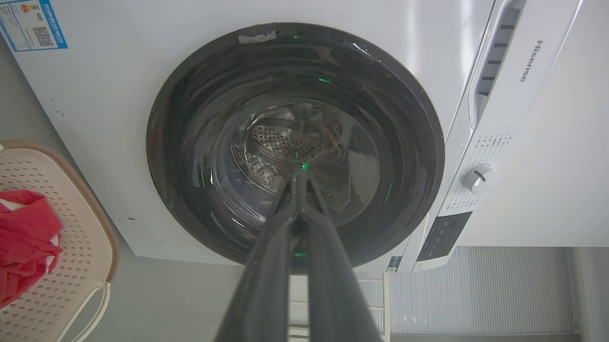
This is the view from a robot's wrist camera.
distance between the spot at pixel (253, 166) and the spot at pixel (189, 87) (cm) ... 21
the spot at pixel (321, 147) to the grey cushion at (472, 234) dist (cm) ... Not in view
basket pixel ... (72, 228)
